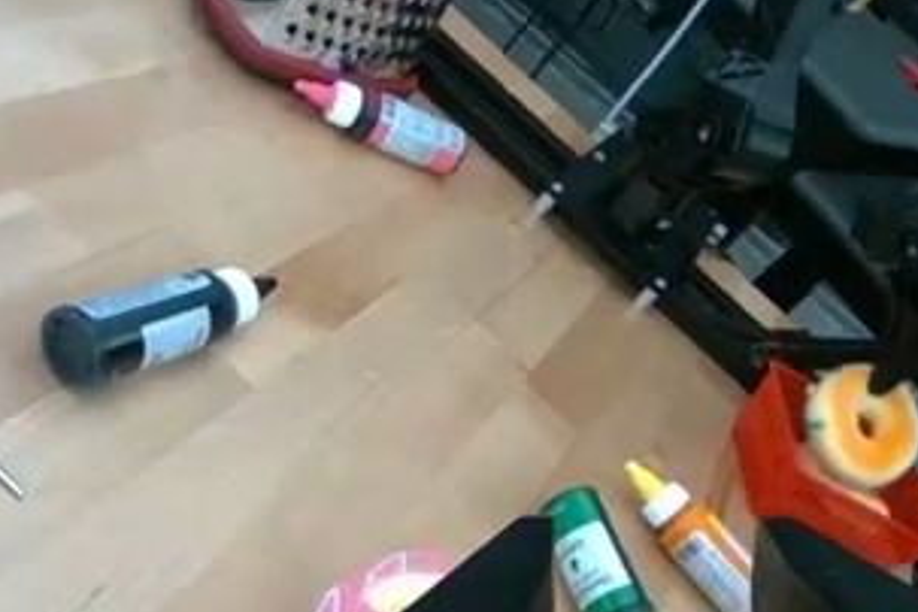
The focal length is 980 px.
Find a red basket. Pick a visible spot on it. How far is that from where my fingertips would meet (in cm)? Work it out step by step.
Where the fingertips would meet: at (651, 562), depth ≈ 11.0 cm
Red basket: at (898, 537), depth ≈ 68.2 cm
Forward = object depth - fingertip depth = 68.2 - 11.0 = 57.2 cm
Right of the fingertips ≈ 22.5 cm
Down from the fingertips ≈ 8.3 cm
Straight-line distance = √(forward² + right² + down²) = √(57.2² + 22.5² + 8.3²) = 62.0 cm
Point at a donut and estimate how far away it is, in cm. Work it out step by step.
Location: (864, 425)
Opposite edges: (864, 365), (864, 489)
Apparent size = 489 - 365 = 124 px
Physical size ≈ 8.7 cm
Distance = focal length · physical size / apparent size = 980 · 8.7 / 124 = 68.8 cm
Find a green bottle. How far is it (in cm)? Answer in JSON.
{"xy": [601, 580], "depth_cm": 48.8}
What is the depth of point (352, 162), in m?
0.64
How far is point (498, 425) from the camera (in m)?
0.56
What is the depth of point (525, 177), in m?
0.77
